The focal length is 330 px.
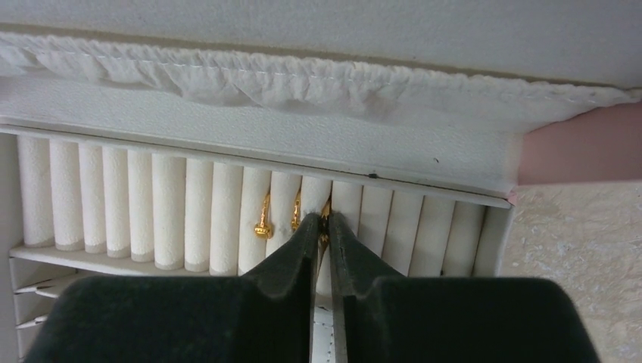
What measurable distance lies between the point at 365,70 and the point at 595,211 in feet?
0.642

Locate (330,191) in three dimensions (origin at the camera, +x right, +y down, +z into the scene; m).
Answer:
(0.001, 0.002, 0.144)

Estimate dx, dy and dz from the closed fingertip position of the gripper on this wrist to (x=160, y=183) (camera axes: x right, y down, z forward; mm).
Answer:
(-75, -17, 1)

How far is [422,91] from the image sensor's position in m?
0.078

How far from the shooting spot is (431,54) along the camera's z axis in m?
0.067

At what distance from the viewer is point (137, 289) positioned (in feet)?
0.110

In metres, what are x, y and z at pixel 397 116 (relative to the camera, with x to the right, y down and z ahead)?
(0.022, -0.022, 0.101)

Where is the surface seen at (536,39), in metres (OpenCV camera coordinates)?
(0.037, -0.026, 0.057)

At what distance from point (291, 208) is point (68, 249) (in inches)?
4.57

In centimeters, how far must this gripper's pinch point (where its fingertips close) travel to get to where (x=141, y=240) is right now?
8.9

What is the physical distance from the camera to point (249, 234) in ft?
0.495

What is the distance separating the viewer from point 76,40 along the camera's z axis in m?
0.082

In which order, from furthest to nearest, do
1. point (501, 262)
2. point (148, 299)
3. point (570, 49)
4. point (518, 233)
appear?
point (518, 233), point (501, 262), point (570, 49), point (148, 299)

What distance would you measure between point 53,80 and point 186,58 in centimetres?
9.5

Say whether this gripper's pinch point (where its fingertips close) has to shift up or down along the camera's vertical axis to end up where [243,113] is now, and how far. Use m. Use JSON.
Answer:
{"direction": "up", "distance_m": 0.044}

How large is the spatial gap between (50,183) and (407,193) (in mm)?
169

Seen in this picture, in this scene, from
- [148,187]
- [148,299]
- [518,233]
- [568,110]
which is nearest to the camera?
[148,299]

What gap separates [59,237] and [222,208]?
0.088m

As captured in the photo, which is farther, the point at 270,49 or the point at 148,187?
the point at 148,187

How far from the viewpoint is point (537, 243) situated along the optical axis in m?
0.201

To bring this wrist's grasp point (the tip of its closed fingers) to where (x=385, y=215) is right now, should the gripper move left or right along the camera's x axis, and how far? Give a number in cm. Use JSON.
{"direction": "right", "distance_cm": 2.7}

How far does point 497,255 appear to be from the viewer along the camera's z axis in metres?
0.127

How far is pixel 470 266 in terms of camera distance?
140mm

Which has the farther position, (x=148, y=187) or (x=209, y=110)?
(x=148, y=187)

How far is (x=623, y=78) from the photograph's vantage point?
0.209 ft

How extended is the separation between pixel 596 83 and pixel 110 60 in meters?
0.115

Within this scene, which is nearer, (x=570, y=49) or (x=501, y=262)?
(x=570, y=49)
